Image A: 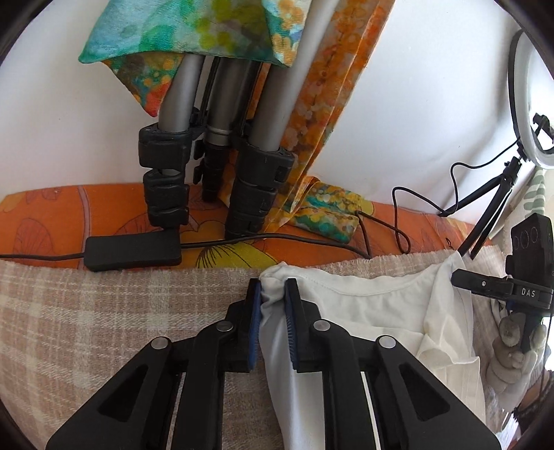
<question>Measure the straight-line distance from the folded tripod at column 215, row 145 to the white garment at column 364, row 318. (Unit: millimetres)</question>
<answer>141</answer>
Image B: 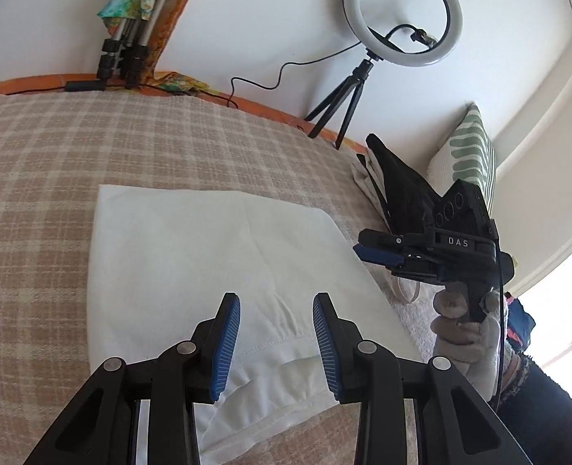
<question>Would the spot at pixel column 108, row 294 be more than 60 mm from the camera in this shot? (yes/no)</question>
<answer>Yes</answer>
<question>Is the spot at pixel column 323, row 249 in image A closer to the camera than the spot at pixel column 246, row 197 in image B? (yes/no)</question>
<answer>Yes</answer>
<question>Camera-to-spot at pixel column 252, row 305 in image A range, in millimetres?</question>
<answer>94</answer>
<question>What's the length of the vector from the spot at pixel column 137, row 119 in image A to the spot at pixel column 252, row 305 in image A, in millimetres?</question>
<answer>143</answer>
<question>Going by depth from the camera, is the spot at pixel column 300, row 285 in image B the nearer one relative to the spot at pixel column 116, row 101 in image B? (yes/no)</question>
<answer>Yes</answer>
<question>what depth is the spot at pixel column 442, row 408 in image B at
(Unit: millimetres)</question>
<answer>46</answer>
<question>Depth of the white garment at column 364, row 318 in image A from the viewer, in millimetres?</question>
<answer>127</answer>
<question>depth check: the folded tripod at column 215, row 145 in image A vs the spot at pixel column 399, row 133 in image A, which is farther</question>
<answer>spot at pixel column 399, row 133 in image A</answer>
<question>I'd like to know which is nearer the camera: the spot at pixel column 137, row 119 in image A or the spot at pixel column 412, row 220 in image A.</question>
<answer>spot at pixel column 137, row 119 in image A</answer>
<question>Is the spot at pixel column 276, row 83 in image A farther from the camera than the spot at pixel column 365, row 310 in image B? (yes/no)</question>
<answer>No</answer>
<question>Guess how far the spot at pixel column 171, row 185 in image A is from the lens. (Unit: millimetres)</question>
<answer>99</answer>
